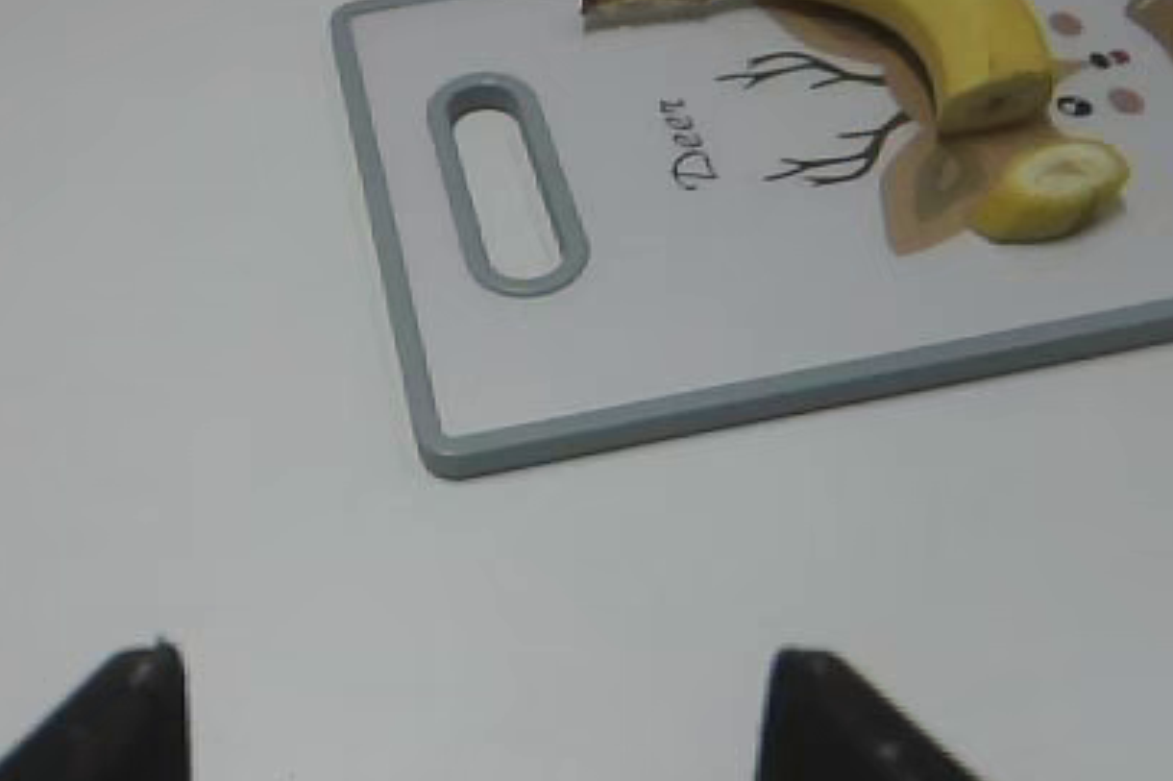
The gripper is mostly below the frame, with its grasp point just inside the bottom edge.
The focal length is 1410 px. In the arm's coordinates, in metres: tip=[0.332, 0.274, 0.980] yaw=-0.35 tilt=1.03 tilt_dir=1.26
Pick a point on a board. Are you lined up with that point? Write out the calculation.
Board: pixel (667, 407)
Going straight down, the gripper lands: below the picture
Gap right in the picture ≈ 0.048 m
Gap up in the picture ≈ 0.201 m
Picture right, in the arm's axes = (cos(yaw), sin(yaw)) = (cos(-0.35), sin(-0.35)) = (0.939, -0.343)
Picture up, in the arm's axes = (-sin(yaw), cos(yaw)) = (0.343, 0.939)
Move = gap right * picture right + gap up * picture up = 0.048 * (0.939, -0.343) + 0.201 * (0.343, 0.939) = (0.114, 0.172) m
Target = tip + move = (0.332, 0.274) + (0.114, 0.172) = (0.446, 0.446) m
Length of the move = sqrt(0.114^2 + 0.172^2) = 0.206 m
Lined up (within 0.02 m)? 0.206 >= 0.02, so no
